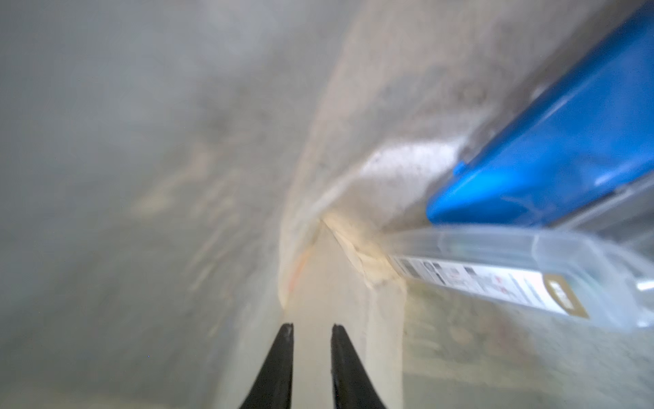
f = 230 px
How far is the spot at pixel (x=336, y=370) from where the picture was taken?
1: 17.1 centimetres
2: 82.1 centimetres
3: 37.4 centimetres
4: 7.8 centimetres
4: 7.8 centimetres

In this picture, how far from the camera is the spot at pixel (x=344, y=366)?
1: 3.9 centimetres
2: 2.2 centimetres
3: 7.0 centimetres
3: 7.0 centimetres

How far into the scene is the spot at pixel (x=514, y=331), counting from the camera?
1: 15.7 centimetres
2: 22.4 centimetres
3: 7.7 centimetres
4: 11.0 centimetres
1: 15.7 centimetres

